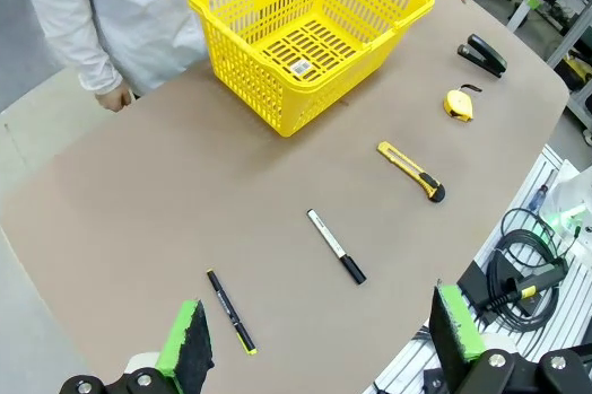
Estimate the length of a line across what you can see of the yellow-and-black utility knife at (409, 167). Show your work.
Real size ≈ 14.4 cm
Edge pixels: (382, 142), (442, 198)
Size in the image = √((442 − 382)² + (198 − 142)²) = 82 px
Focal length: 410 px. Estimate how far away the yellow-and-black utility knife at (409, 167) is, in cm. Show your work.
Depth = focal length × real size ÷ size in the image = 410 × 14.4 ÷ 82 = 72.0 cm
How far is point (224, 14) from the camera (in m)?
0.631
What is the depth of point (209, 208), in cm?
61.5
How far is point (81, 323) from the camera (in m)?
0.509
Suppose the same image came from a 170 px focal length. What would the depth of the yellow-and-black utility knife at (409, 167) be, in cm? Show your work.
Depth = focal length × real size ÷ size in the image = 170 × 14.4 ÷ 82 = 29.9 cm
